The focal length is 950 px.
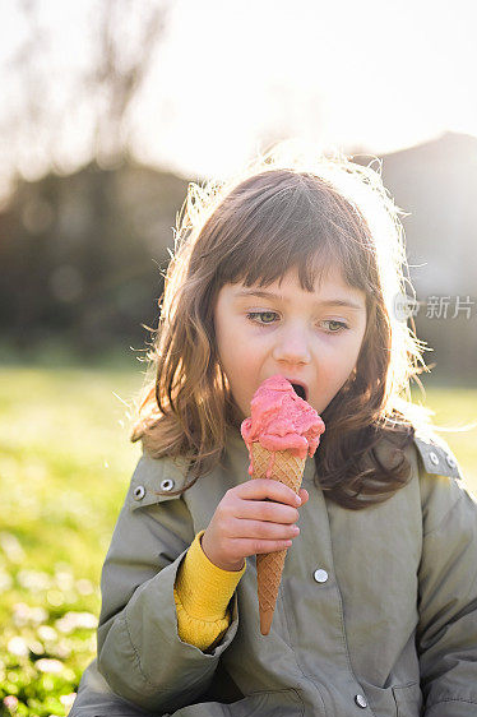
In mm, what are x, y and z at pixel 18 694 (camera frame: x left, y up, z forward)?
(686, -1047, 3043)

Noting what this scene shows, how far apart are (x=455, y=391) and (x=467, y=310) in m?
3.79

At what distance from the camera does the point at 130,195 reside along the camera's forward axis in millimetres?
15444

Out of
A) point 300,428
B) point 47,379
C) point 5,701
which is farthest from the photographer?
point 47,379

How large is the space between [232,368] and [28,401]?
937 centimetres

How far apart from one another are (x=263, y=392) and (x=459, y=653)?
78 cm

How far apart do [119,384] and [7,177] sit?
566 centimetres

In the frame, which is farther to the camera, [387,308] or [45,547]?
[45,547]

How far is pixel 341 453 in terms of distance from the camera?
2.24 meters

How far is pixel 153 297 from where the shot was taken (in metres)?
13.7

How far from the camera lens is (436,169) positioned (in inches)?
204

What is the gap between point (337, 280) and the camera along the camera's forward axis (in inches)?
80.2

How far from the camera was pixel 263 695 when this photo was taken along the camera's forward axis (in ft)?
6.59

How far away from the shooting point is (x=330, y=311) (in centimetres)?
203

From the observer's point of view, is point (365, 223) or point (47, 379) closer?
point (365, 223)

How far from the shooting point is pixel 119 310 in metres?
15.7

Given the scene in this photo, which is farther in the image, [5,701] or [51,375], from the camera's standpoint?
[51,375]

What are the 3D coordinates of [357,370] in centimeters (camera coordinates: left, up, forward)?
(-29, -3, 232)

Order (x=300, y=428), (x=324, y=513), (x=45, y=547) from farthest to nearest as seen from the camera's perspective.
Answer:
(x=45, y=547), (x=324, y=513), (x=300, y=428)

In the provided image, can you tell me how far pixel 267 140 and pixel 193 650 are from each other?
526 cm

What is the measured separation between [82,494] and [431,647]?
4.55 m

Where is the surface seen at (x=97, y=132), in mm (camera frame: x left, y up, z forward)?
(2267, 3639, 15149)

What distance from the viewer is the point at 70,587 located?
4.42 meters
